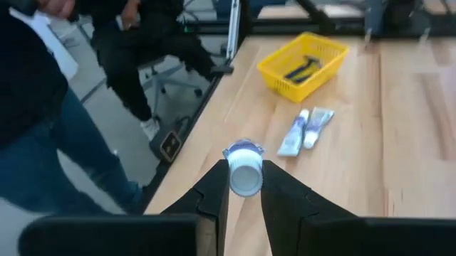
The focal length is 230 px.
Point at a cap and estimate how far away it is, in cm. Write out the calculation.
Position in the image: (244, 158)
Opposite edges: (244, 148), (246, 196)
Span in pixels = sqrt((246 - 244)**2 + (196 - 148)**2) = 48 px
Physical span ~ 2.2 cm
Distance from the camera = focal length * physical span / span in pixels = 230 * 2.2 / 48 = 10.5 cm
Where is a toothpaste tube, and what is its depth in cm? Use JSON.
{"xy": [290, 148], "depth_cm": 37.5}
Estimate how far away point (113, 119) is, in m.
1.851
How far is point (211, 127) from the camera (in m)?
0.460
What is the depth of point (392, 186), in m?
0.319
